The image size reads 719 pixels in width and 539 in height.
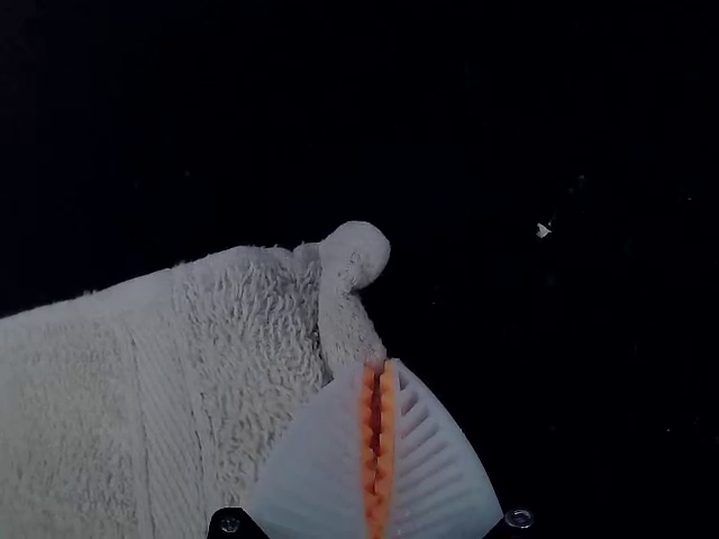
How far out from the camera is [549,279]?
0.110 metres

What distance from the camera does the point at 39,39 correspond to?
0.204m

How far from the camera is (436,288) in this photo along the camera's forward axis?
0.391 ft

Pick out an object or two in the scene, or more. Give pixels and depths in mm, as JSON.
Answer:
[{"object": "tiny fleck", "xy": [544, 231], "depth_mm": 112}]

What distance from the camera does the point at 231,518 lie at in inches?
4.06

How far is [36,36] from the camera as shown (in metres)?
0.207
